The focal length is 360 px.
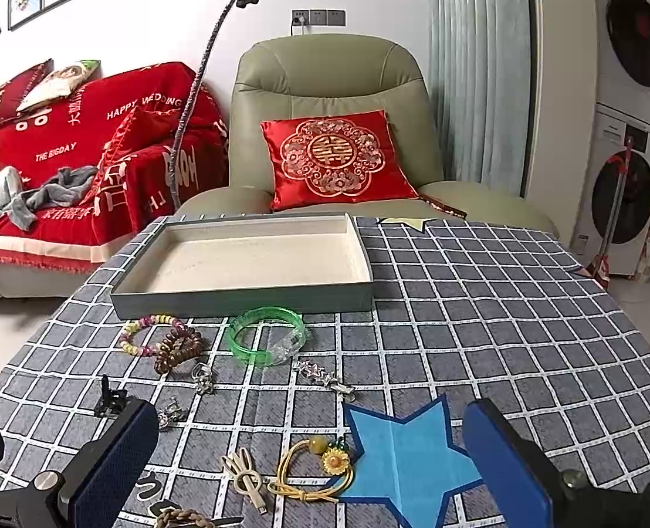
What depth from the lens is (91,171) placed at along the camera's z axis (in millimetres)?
1205

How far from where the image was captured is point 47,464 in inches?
7.50

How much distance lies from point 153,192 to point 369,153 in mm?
650

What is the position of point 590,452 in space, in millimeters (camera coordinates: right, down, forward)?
(220, 144, 204)

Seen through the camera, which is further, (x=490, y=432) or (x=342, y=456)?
(x=342, y=456)

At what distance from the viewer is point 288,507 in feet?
0.623

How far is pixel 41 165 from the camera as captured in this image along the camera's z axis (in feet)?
4.695

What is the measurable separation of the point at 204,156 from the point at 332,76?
61.2cm

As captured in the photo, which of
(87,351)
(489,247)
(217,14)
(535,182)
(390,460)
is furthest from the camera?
(217,14)

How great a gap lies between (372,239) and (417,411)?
323mm

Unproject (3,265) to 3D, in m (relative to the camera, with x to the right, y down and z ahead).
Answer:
(-1.296, -0.037, 1.033)

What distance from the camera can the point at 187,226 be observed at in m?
0.536

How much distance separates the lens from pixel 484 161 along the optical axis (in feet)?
3.745

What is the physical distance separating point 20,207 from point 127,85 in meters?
0.763

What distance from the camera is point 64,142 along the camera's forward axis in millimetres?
1419

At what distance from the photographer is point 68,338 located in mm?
338

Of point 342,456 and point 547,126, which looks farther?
point 547,126

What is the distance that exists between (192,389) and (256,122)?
1.114m

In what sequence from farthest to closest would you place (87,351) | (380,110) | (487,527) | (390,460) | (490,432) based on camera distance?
(380,110)
(87,351)
(390,460)
(487,527)
(490,432)

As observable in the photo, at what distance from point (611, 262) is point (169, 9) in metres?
2.651

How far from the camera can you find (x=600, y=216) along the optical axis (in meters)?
1.334

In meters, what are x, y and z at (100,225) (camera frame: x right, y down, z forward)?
(-0.670, -0.131, 0.929)

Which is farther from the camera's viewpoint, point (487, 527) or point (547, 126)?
point (547, 126)
